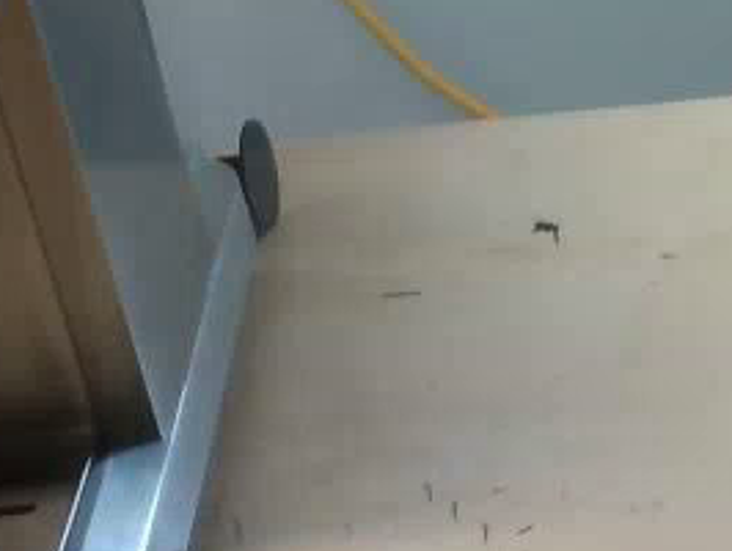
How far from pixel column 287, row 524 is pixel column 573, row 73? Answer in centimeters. 81.0 centimeters
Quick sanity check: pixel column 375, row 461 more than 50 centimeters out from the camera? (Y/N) Y
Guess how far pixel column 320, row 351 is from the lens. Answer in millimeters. 693 millimeters
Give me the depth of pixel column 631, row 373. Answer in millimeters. 649 millimeters
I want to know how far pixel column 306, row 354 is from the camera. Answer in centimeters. 69.2 centimeters
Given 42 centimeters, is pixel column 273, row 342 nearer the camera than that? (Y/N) N
